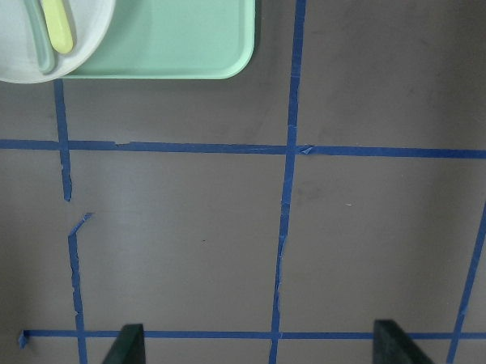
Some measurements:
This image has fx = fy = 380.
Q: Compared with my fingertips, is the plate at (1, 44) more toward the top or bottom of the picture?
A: top
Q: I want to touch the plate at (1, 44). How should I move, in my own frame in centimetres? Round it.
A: 24 centimeters left, then 18 centimeters up, then 23 centimeters forward
